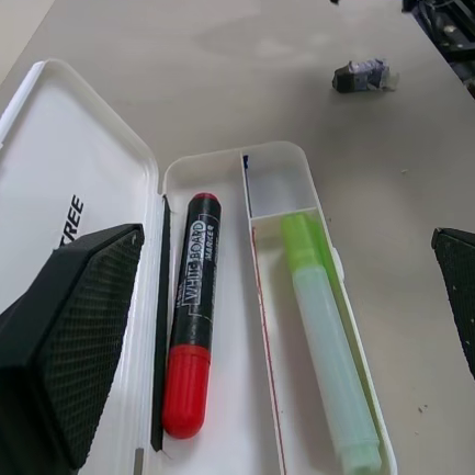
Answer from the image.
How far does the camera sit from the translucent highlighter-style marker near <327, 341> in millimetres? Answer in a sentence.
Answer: Seen from the camera, the translucent highlighter-style marker near <327, 341> lies at a depth of 168 mm.
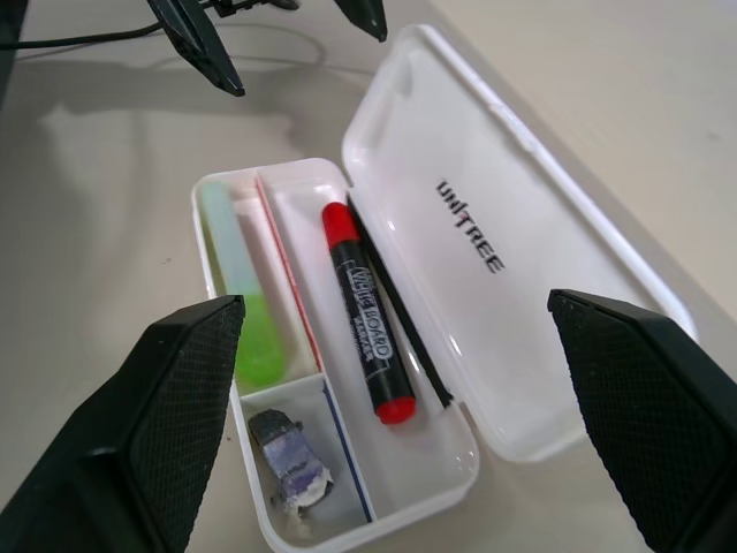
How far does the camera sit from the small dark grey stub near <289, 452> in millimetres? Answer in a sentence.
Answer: Seen from the camera, the small dark grey stub near <289, 452> lies at a depth of 173 mm.
